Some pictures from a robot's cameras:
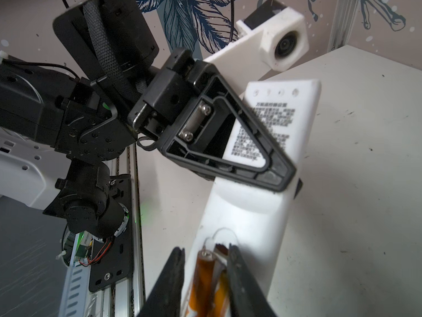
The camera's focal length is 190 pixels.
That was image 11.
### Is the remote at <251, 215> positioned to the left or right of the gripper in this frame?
right

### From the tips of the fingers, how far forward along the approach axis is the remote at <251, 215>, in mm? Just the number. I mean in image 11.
15

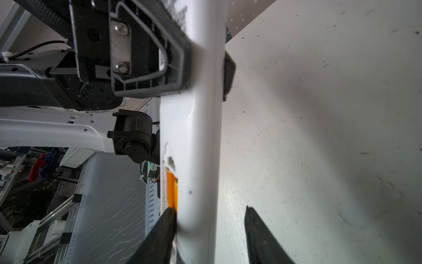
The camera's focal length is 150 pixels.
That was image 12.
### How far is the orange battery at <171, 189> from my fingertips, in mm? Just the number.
28

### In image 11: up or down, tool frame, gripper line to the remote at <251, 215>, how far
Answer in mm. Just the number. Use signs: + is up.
10

